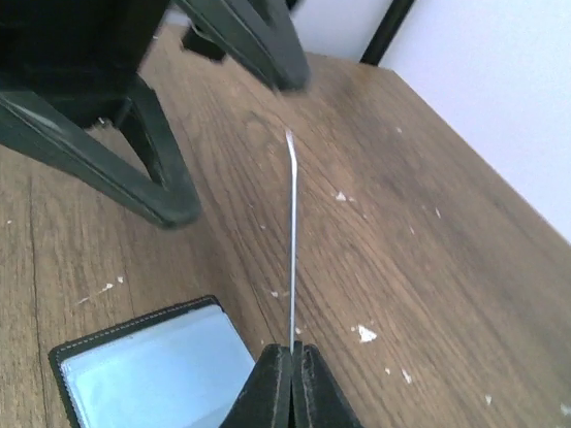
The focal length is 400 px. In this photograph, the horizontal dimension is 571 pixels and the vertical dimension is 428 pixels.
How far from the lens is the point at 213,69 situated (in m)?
0.52

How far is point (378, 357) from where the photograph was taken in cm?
30.0

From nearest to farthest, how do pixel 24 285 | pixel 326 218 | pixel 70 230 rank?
pixel 24 285 → pixel 70 230 → pixel 326 218

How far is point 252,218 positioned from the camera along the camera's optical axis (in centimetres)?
35.3

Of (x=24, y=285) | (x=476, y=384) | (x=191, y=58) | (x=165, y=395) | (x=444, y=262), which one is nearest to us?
(x=165, y=395)

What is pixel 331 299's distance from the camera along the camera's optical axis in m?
0.32

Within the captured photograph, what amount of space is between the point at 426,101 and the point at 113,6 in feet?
2.36

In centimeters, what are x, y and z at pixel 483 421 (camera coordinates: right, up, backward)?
(14.9, -15.6, -29.6)

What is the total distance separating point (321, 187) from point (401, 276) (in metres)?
0.12

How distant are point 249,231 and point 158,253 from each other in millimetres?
81

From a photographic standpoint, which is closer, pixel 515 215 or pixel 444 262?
pixel 444 262

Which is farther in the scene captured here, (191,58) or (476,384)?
(191,58)

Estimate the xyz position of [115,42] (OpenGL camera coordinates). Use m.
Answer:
(-0.064, 0.065, -0.152)

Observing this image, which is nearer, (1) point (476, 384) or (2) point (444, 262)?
(1) point (476, 384)

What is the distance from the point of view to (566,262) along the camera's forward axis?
0.53 meters

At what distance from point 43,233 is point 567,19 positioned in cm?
69.7

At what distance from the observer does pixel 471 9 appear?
2.243ft

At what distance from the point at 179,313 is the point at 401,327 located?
0.18 metres

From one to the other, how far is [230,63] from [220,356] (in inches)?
16.91

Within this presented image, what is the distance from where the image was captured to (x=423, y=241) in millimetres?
432

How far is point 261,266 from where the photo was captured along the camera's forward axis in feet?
1.04

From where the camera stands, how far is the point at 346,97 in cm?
62.8

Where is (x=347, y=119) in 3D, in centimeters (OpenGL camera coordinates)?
(8.7, 13.4, -57.3)
